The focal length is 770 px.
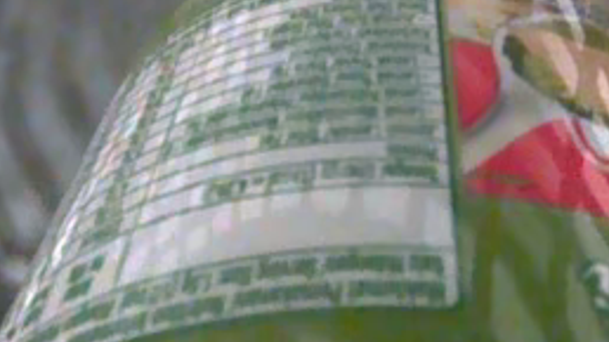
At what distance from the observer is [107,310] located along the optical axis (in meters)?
0.062

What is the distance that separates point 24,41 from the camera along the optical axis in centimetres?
30.3

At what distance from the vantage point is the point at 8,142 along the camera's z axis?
0.305 meters

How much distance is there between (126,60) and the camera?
28.8 cm

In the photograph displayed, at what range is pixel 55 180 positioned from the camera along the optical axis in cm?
29.9

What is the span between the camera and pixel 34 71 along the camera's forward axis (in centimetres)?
30.1
